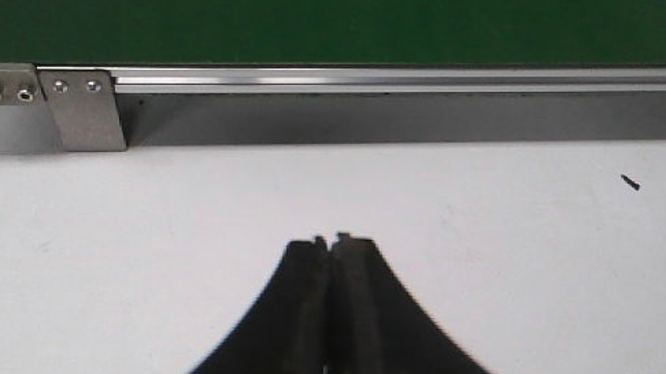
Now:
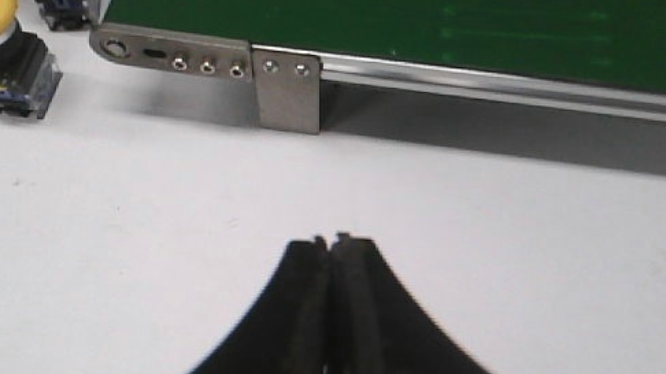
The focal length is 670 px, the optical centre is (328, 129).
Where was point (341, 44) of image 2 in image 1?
[135, 57]
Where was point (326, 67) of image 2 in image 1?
[120, 81]
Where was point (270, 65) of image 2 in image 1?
[60, 84]
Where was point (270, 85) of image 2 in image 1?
[65, 106]
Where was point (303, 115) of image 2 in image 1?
[105, 133]
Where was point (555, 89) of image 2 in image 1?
[332, 75]
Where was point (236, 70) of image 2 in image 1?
[24, 94]
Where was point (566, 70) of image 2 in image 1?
[338, 57]
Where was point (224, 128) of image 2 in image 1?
[27, 157]
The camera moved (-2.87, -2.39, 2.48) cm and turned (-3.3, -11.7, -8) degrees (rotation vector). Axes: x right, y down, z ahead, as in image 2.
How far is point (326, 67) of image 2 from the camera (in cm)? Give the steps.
Same point in image 1: (120, 81)
Lens distortion: small
Corrected for the turn = (120, 81) rotated by (3.3, 11.7, 8) degrees = (273, 26)
Shift in x = 273 - 326 = -53 px
Pixels from centre = 273 - 328 = -55 px
Depth = (focal length * move right - pixels from centre * move ahead) / shift = (670 * (-2.87) - (-55) * 2.48) / (-53) = (-1922.9 - (-136.4)) / (-53) = -1786.5 / (-53) = 33.7 cm
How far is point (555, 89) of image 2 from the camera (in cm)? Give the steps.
Same point in image 1: (332, 75)
Lens distortion: small
Corrected for the turn = (332, 75) rotated by (3.3, 11.7, 8) degrees = (482, 45)
Shift in x = 482 - 555 = -73 px
Pixels from centre = 482 - 328 = 154 px
Depth = (focal length * move right - pixels from centre * move ahead) / shift = (670 * (-2.87) - 154 * 2.48) / (-73) = (-1922.9 - 381.92) / (-73) = -2304.82 / (-73) = 31.6 cm
